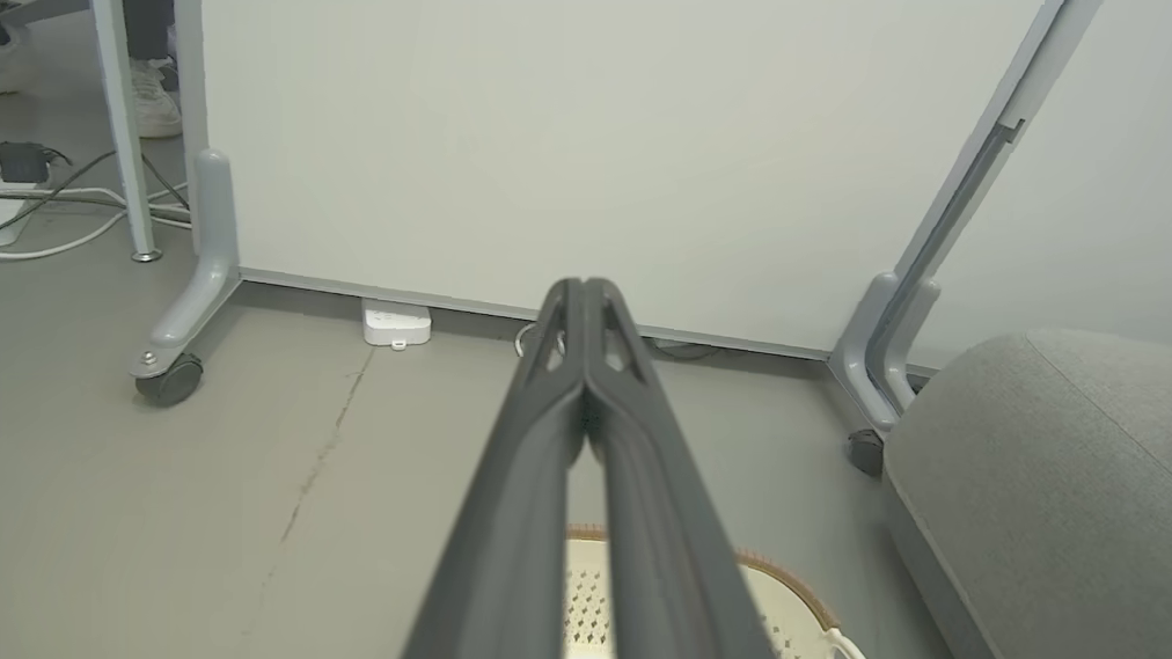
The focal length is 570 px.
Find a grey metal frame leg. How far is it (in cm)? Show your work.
Pixel: (165, 367)
Endpoints: (161, 402), (231, 177)
Size in the image = sqrt((231 - 161)^2 + (402 - 177)^2) = 236 px
Real size ≈ 28.1 cm
Depth = focal length * real size / size in the image = 570 * 28.1 / 236 = 67.9 cm
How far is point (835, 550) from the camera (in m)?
0.691
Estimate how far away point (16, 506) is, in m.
0.510
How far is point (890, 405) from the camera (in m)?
0.878
